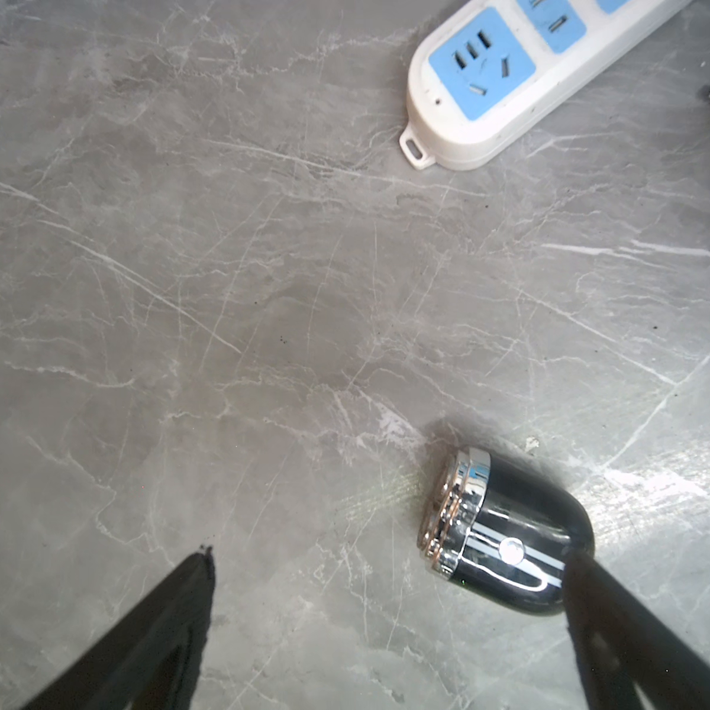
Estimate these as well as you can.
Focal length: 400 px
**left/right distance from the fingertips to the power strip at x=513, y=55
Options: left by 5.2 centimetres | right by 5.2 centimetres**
right by 5.2 centimetres

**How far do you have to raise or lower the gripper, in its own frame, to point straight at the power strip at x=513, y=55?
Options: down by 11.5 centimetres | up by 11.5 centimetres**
up by 11.5 centimetres

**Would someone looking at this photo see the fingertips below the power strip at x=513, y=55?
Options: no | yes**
yes

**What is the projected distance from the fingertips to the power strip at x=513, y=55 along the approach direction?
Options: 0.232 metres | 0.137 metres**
0.137 metres

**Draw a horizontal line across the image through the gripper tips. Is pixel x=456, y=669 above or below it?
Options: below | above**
below

